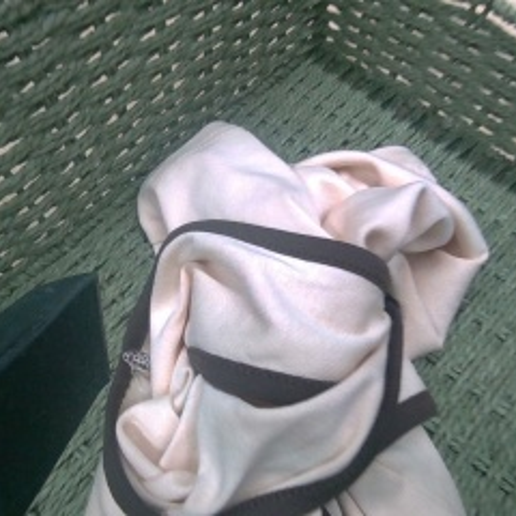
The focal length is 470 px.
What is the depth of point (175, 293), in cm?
16.9
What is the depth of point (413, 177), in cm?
18.3
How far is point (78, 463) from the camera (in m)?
0.176
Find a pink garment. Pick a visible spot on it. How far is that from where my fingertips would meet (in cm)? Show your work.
Where the fingertips would meet: at (317, 284), depth ≈ 11.2 cm
Pink garment: at (289, 332), depth ≈ 13.0 cm
Ahead = object depth - fingertip depth = 13.0 - 11.2 = 1.8 cm
Right of the fingertips ≈ -0.7 cm
Down from the fingertips ≈ 1.4 cm
Total distance = √(ahead² + right² + down²) = √(1.8² + (-0.7)² + 1.4²) = 2.4 cm
